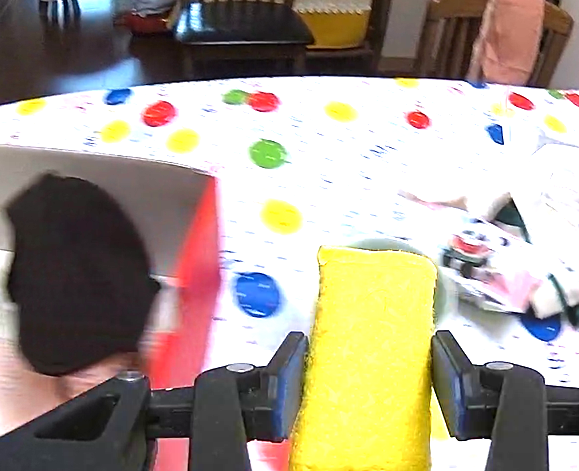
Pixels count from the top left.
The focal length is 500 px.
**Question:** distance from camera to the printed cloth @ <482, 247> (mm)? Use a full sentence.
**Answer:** From the look of it, the printed cloth @ <482, 247> is 376 mm from the camera.

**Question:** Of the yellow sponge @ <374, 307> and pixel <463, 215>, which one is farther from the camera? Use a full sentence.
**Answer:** Between pixel <463, 215> and the yellow sponge @ <374, 307>, the object deeper in the scene is pixel <463, 215>.

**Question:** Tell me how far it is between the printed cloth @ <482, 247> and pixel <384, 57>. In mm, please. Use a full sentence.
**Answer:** The straight-line distance between the printed cloth @ <482, 247> and pixel <384, 57> is 1963 mm.

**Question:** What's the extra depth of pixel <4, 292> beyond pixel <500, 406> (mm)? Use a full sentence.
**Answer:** The depth of pixel <4, 292> minus the depth of pixel <500, 406> comes out to 242 mm.

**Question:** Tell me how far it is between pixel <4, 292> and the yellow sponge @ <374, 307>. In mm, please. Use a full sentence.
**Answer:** Measured in 3D, the distance from pixel <4, 292> to the yellow sponge @ <374, 307> is 302 mm.

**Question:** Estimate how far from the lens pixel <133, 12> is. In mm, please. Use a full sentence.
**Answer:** In this image, the depth of pixel <133, 12> is roughly 2268 mm.

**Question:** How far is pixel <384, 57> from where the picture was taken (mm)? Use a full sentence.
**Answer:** The estimated depth of pixel <384, 57> from the camera is 2144 mm.

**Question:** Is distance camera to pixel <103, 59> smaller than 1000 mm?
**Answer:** No

